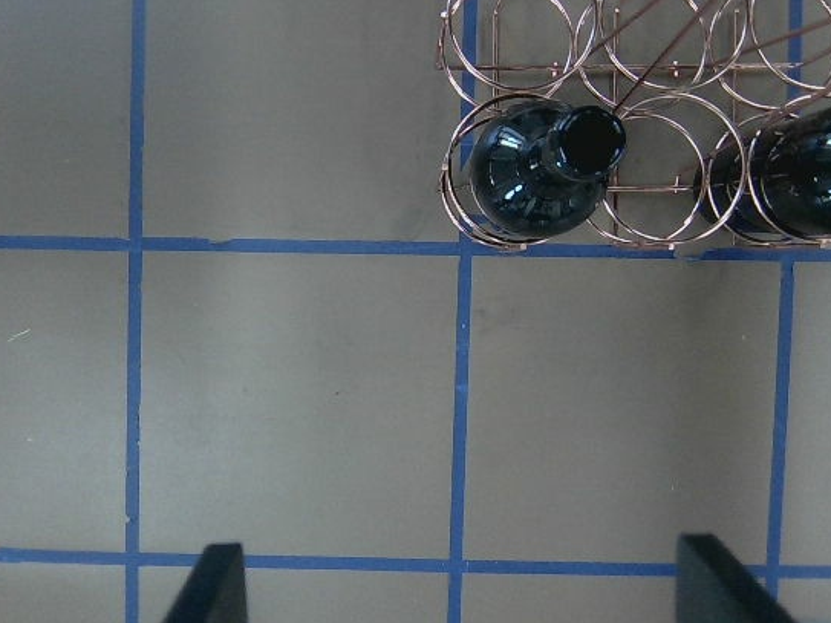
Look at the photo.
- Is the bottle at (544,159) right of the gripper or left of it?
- right
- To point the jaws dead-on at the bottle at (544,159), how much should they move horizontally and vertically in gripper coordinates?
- right: 4.6 cm, then up: 10.1 cm
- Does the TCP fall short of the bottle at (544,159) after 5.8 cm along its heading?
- yes
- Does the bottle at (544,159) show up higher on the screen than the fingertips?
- yes
